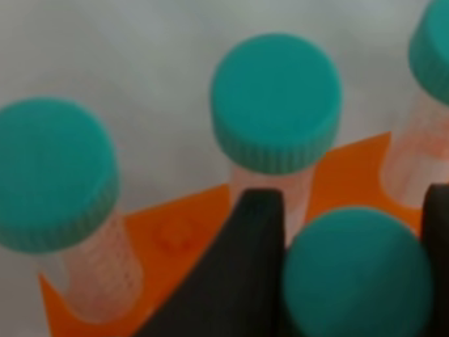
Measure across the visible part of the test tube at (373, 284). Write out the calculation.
True size ≈ 1.9 cm
Edge pixels: (283, 284), (431, 284)
Apparent size = 431 - 283 = 148 px
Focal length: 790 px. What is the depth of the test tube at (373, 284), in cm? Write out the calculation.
Distance from the camera = focal length × true size / apparent size = 790 × 1.9 / 148 = 10.1 cm
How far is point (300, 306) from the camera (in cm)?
9.9
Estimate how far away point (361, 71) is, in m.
0.282
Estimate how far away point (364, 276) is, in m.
0.102
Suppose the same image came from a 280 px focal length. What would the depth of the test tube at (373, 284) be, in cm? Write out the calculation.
Distance from the camera = focal length × true size / apparent size = 280 × 1.9 / 148 = 3.6 cm
